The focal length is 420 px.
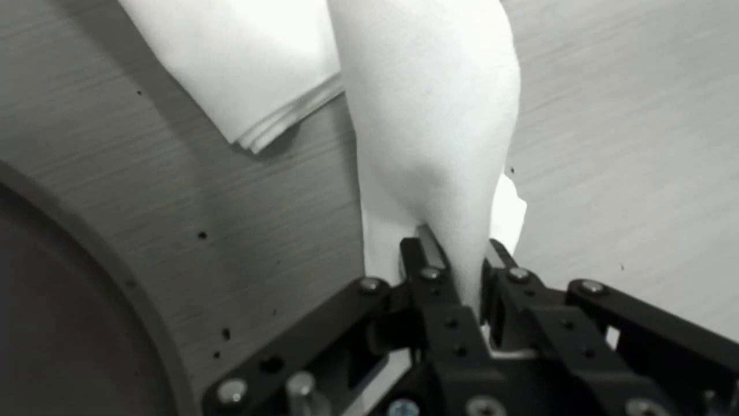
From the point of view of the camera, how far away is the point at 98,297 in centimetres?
21.7

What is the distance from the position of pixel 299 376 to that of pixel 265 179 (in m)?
0.158

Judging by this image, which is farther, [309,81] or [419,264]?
[309,81]

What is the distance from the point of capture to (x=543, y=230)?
0.263m

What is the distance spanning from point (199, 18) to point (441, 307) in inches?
6.84

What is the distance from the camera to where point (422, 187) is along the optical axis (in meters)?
0.150

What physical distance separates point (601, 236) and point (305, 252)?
187 mm

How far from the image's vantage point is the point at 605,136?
262 millimetres

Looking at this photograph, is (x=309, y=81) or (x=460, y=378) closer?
(x=460, y=378)

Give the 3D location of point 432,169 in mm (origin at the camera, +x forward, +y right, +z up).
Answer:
(144, 21, 14)

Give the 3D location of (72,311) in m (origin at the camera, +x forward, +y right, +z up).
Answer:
(0.218, -0.154, -0.052)

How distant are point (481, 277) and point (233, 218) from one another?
5.60 inches

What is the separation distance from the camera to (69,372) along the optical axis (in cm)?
22.2

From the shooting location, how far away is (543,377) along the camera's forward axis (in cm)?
9.1

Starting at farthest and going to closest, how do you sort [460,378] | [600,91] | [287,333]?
[600,91] → [287,333] → [460,378]

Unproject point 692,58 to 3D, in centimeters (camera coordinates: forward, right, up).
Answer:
(26.6, 20.1, 9.5)

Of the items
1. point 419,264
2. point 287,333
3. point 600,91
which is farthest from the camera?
point 600,91

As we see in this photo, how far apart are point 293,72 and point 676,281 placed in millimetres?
279

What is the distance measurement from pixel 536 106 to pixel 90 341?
27.8 cm

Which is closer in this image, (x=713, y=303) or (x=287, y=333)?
(x=287, y=333)

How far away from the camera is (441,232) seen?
0.498 ft

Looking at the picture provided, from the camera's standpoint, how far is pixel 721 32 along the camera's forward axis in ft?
0.875

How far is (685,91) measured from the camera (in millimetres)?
268
